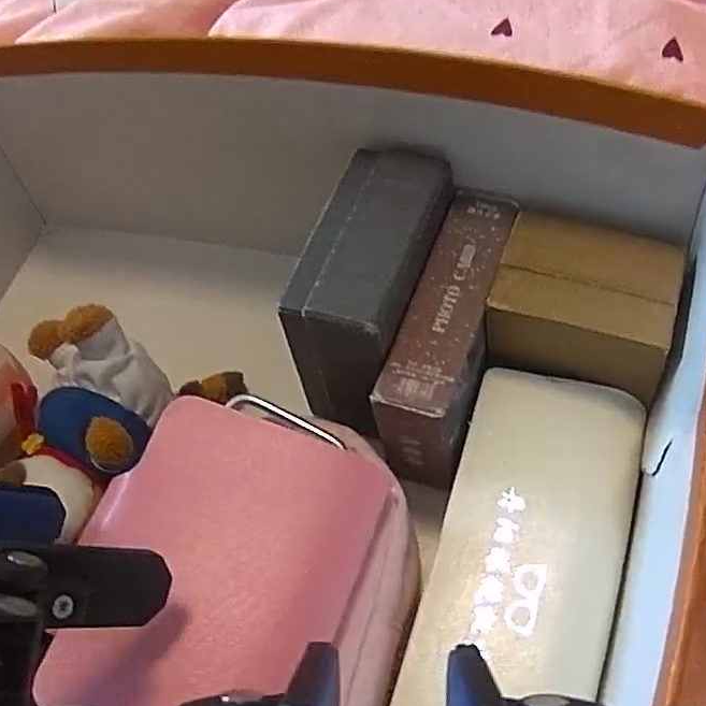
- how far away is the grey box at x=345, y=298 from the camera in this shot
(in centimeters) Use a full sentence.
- The grey box at x=345, y=298 sits 23.2 centimeters from the camera.
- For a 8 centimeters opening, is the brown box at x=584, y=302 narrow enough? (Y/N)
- Y.
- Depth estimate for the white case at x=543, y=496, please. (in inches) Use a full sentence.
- The white case at x=543, y=496 has a depth from the camera of 9.9 inches.
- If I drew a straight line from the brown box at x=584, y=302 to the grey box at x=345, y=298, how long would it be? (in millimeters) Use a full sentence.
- The vector from the brown box at x=584, y=302 to the grey box at x=345, y=298 has a length of 74 millimeters.
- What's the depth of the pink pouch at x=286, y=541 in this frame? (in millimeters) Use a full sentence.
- The camera is separated from the pink pouch at x=286, y=541 by 223 millimeters.
